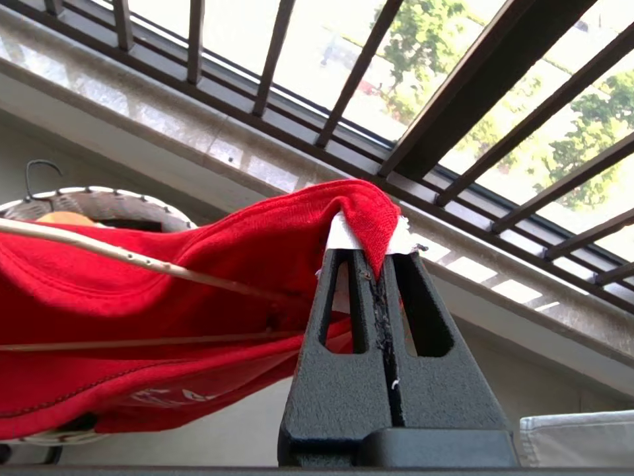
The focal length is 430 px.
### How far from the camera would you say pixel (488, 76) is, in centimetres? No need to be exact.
Roughly 59cm.

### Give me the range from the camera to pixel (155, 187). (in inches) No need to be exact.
Roughly 37in.

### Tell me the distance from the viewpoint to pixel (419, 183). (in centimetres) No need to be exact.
Roughly 79cm.

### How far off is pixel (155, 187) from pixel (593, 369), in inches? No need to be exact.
Roughly 43in.

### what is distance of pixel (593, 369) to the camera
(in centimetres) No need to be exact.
Roughly 98cm.

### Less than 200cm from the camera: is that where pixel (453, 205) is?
Yep.

